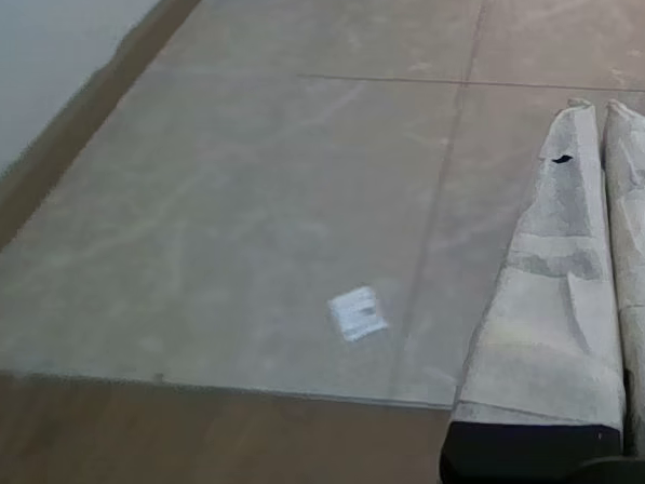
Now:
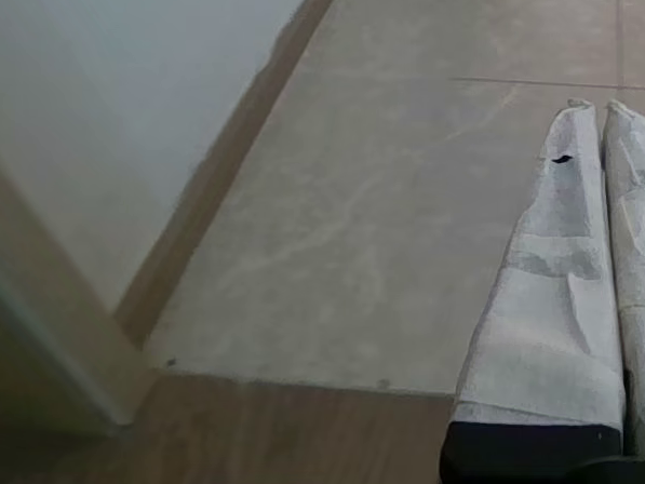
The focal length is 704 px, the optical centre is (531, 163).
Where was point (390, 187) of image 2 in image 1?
[212, 183]
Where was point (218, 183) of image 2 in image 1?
[38, 181]
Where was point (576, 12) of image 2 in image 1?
[440, 8]
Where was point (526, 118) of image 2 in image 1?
[364, 114]
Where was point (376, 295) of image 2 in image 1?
[172, 290]
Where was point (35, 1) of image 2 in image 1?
out of view
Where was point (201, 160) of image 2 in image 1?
[16, 158]
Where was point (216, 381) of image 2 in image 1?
out of view
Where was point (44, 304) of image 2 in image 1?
out of view
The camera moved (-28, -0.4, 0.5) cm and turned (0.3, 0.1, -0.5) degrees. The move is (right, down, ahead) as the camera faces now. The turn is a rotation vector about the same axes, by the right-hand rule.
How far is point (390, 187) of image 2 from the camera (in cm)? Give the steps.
Same point in image 1: (212, 183)
Lens distortion: small
Corrected for the turn = (212, 183) rotated by (-0.3, -0.1, 0.5) degrees = (210, 184)
Parallax in x = 210 - 390 = -180 px
Pixels from centre = 210 - 531 = -321 px
Depth = (focal length * move right - pixels from centre * move ahead) / parallax = (704 * (-28) - (-321) * 0.5) / (-180) = (-19712 - (-160.5)) / (-180) = -19551.5 / (-180) = 108.6 cm
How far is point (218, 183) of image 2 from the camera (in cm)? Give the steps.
Same point in image 1: (38, 181)
Lens distortion: small
Corrected for the turn = (38, 181) rotated by (-0.3, -0.1, 0.5) degrees = (36, 180)
Parallax in x = 36 - 218 = -182 px
Pixels from centre = 36 - 531 = -495 px
Depth = (focal length * move right - pixels from centre * move ahead) / parallax = (704 * (-28) - (-495) * 0.5) / (-182) = (-19712 - (-247.5)) / (-182) = -19464.5 / (-182) = 106.9 cm
